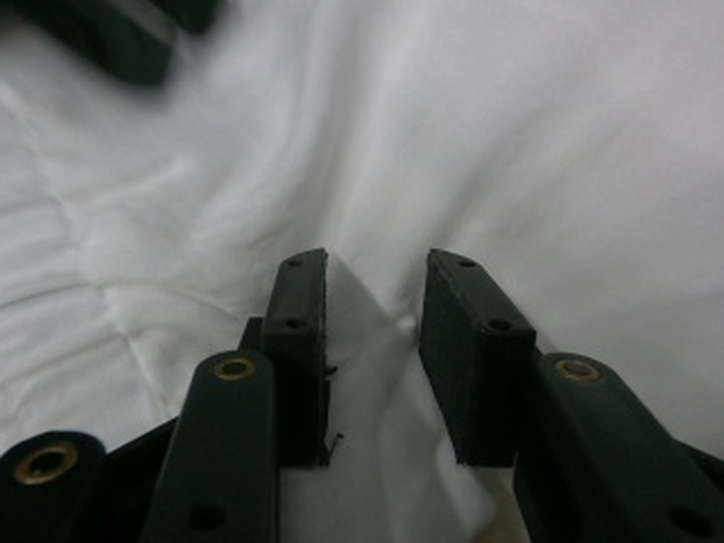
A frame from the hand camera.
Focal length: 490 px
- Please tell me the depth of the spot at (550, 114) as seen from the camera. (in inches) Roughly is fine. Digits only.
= 6
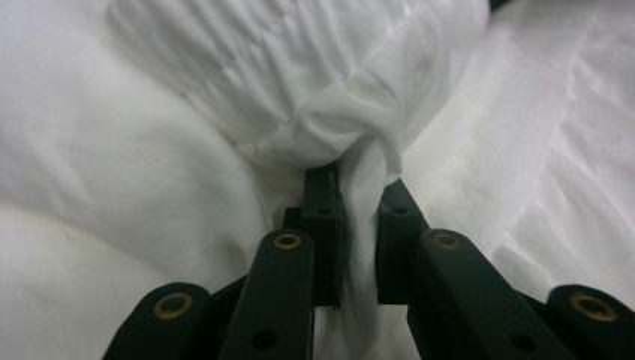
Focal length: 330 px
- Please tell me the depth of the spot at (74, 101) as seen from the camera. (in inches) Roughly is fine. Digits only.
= 4
